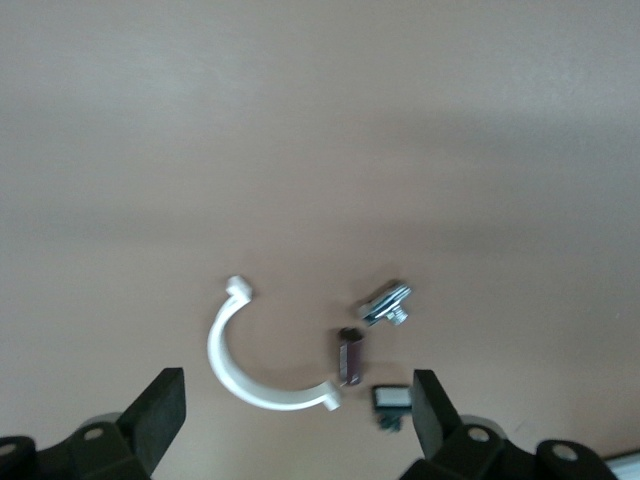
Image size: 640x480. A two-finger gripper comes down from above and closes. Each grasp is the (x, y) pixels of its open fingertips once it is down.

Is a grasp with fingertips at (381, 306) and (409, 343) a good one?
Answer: No

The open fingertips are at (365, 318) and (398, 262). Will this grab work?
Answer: No

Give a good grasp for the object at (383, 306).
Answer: [[375, 287], [404, 322]]

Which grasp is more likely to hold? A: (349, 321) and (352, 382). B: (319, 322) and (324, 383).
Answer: A

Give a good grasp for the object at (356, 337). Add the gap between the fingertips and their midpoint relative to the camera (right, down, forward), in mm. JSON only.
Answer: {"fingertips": [[330, 352], [369, 353]], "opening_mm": 45, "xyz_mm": [31, 127, 454]}

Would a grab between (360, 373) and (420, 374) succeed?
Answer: No

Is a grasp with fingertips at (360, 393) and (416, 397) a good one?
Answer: Yes

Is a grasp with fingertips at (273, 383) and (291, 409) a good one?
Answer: Yes

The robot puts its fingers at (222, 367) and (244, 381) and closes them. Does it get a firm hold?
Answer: No

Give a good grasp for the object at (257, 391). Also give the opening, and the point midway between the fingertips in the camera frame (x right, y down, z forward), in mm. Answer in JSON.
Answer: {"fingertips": [[198, 345], [241, 358]], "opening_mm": 52, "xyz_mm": [-122, 128, 457]}

